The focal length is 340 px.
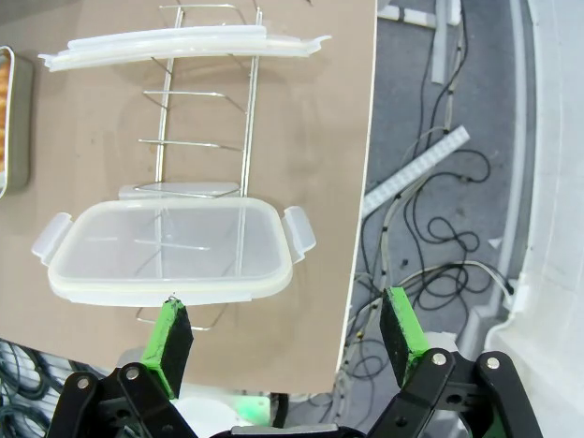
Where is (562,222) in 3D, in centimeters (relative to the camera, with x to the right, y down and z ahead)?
(101.8, 0.4, 99.3)

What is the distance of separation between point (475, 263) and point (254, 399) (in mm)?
1155

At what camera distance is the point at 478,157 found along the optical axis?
1.236m

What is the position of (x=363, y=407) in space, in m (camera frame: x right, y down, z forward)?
(0.338, 0.885, 1.412)

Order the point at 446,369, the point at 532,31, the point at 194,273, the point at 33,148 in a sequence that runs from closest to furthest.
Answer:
the point at 446,369 < the point at 194,273 < the point at 33,148 < the point at 532,31

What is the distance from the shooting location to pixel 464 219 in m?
1.283

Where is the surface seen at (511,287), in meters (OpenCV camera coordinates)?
(0.947, 0.291, 1.239)

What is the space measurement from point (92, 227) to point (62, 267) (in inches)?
2.40

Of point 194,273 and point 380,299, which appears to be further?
point 380,299

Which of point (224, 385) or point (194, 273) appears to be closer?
point (194, 273)

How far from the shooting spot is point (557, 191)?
3.371 ft

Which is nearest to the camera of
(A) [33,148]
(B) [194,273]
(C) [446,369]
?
(C) [446,369]

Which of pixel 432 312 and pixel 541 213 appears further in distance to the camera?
pixel 432 312

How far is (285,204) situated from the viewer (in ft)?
1.135

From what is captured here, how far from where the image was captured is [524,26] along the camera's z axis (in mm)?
1086

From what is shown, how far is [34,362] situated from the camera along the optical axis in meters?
0.510

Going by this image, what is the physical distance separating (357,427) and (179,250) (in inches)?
63.05

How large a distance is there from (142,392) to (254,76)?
12.10 inches

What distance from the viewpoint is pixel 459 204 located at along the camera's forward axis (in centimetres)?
127.4

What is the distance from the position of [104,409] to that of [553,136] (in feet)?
4.941

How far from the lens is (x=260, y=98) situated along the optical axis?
0.326m

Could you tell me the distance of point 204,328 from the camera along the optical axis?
369 millimetres

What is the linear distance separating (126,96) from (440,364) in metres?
0.367
